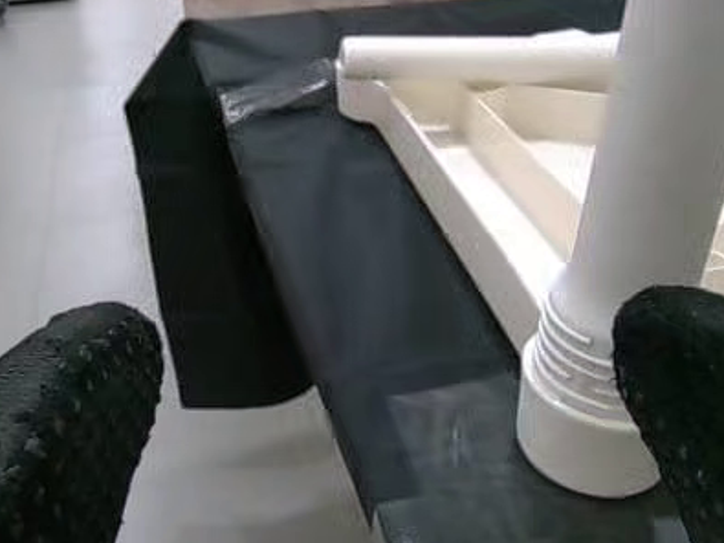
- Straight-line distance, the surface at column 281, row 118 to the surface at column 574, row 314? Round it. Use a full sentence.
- Measured in 3D, the distance from the surface at column 281, row 118 to the surface at column 574, row 314 is 0.31 metres.
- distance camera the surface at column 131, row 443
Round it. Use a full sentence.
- In this image, the depth of the surface at column 131, row 443 is roughly 0.09 metres.
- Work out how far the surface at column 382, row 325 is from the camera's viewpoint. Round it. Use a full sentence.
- From the viewpoint of this photo, the surface at column 382, row 325 is 0.32 metres away.
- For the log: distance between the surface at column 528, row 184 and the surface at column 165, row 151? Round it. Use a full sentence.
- A string stretched from the surface at column 528, row 184 to the surface at column 165, row 151 would measure 0.44 metres.
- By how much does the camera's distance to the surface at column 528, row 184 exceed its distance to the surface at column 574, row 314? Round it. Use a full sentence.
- The depth of the surface at column 528, row 184 exceeds that of the surface at column 574, row 314 by 0.16 metres.
